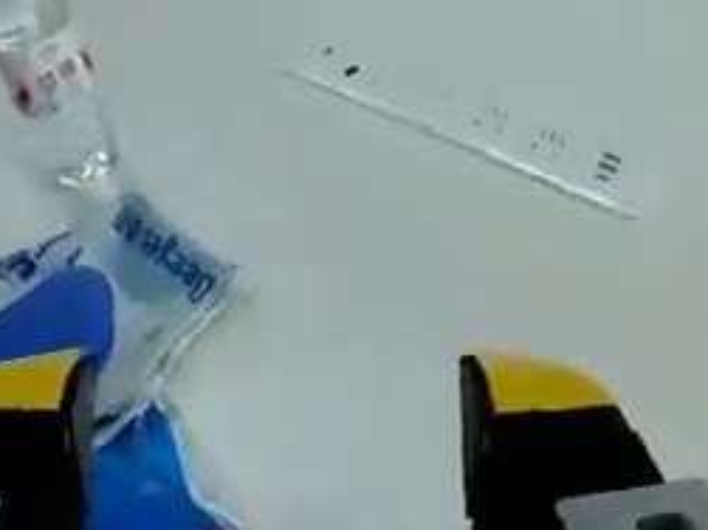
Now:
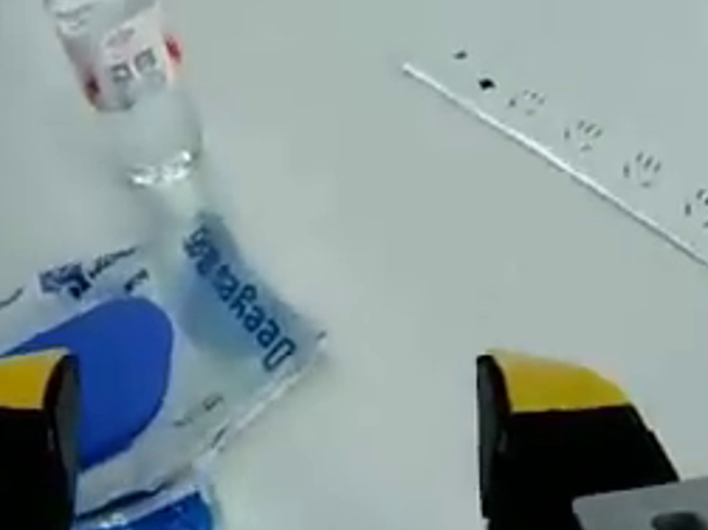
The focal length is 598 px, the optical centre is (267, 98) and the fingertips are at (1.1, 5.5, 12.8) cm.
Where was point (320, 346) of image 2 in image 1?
[235, 277]
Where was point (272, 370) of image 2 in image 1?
[198, 302]
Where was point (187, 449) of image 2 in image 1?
[138, 375]
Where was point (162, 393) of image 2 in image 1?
[110, 336]
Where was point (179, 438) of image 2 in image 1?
[130, 367]
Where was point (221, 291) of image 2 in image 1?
[147, 249]
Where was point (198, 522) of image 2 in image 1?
[159, 431]
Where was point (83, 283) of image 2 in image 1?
[30, 265]
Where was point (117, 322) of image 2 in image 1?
[63, 290]
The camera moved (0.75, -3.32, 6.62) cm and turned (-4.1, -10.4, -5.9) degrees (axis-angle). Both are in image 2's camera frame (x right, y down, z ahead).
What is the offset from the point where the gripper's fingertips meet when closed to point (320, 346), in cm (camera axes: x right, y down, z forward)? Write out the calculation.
Match in image 1: (235, 277)
Lens distortion: too large to triangulate
Estimated depth ≈ 23.1 cm
Right of the camera ≈ 2.2 cm
Down from the camera ≈ 10.2 cm
From the fingertips = (right, down, depth) − fingertips = (2.2, 10.2, 23.1) − (1.1, 5.5, 12.8) = (1.1, 4.7, 10.3) cm
Between the fingers? no
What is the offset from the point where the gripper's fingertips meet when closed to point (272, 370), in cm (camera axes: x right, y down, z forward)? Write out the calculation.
Match in image 1: (198, 302)
Lens distortion: too large to triangulate
Estimated depth ≈ 23.1 cm
Right of the camera ≈ 0.2 cm
Down from the camera ≈ 11.4 cm
From the fingertips = (right, down, depth) − fingertips = (0.2, 11.4, 23.1) − (1.1, 5.5, 12.8) = (-0.9, 5.9, 10.3) cm
Between the fingers? no
